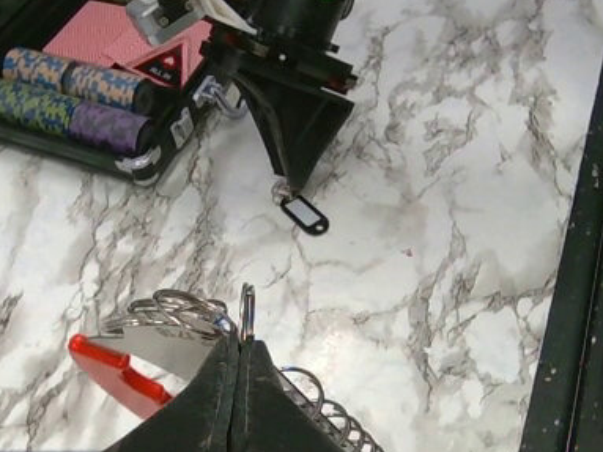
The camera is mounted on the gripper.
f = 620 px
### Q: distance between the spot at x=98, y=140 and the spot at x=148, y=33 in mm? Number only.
153

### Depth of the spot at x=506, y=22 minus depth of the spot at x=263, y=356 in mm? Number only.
510

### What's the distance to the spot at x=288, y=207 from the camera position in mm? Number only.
506

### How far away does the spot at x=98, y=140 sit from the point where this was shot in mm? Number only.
513

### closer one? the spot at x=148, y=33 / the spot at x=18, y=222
spot at x=148, y=33

